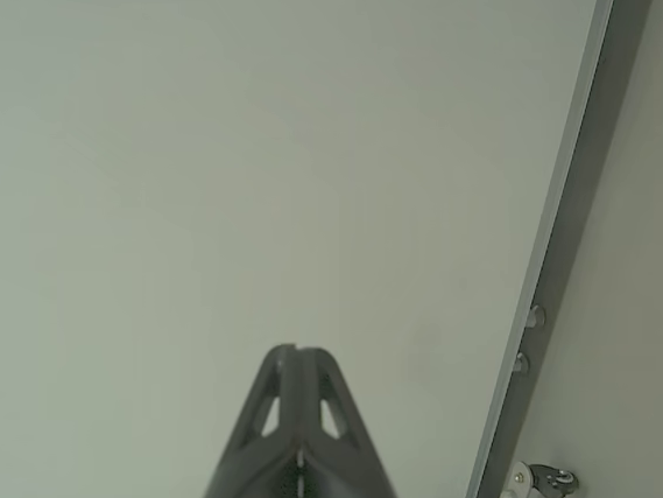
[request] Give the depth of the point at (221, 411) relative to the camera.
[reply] 31.9 inches
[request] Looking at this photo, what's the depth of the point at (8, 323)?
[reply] 27.3 inches
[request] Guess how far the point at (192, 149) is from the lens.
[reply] 26.0 inches
